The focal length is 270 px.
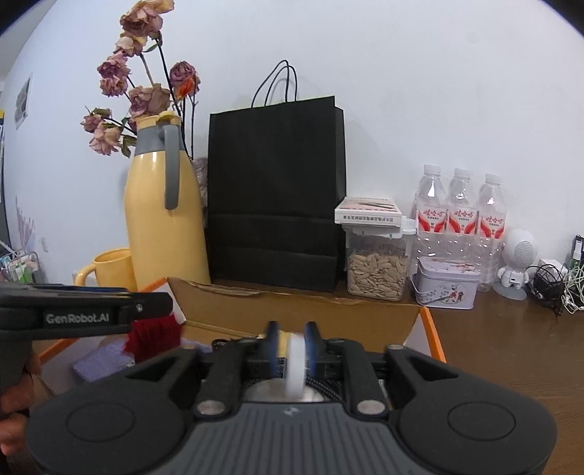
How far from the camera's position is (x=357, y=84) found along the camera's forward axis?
0.447 m

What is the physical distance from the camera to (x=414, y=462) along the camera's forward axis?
3.6 cm

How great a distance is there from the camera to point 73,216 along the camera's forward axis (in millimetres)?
880

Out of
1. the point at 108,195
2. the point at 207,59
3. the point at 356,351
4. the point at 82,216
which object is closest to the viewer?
the point at 356,351

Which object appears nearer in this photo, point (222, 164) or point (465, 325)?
point (465, 325)

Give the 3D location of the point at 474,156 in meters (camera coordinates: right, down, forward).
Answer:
(0.359, -0.209, 0.416)

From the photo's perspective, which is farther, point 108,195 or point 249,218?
point 108,195

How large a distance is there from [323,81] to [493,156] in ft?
1.245

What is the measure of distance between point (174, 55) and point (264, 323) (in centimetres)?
73.3

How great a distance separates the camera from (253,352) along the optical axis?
0.094m

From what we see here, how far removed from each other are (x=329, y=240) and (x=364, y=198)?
0.421 feet

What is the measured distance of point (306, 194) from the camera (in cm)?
44.0

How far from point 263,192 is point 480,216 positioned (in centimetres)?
40.7

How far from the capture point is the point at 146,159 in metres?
0.367

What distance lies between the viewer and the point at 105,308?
106 mm

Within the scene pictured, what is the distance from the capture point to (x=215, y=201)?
1.663 ft

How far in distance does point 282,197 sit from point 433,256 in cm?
29.5

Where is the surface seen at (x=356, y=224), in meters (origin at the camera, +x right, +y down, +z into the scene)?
(0.093, -0.056, 0.384)

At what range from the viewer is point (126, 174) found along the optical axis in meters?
0.705

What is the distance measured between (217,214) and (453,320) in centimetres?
46.1

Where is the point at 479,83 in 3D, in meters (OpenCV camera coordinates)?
(0.378, -0.363, 0.355)

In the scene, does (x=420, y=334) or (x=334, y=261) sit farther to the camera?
(x=334, y=261)

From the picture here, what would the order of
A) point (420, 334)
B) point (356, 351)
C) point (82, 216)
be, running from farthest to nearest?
point (82, 216) → point (420, 334) → point (356, 351)
